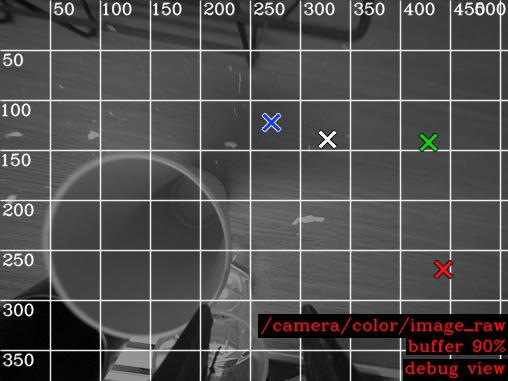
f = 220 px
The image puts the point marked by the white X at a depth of nine inches.
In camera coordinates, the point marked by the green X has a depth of nine inches.
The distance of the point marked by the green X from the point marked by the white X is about four inches.
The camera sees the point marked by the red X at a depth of ten inches.
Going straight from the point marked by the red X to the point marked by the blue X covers ten inches.
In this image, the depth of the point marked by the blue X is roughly nine inches.
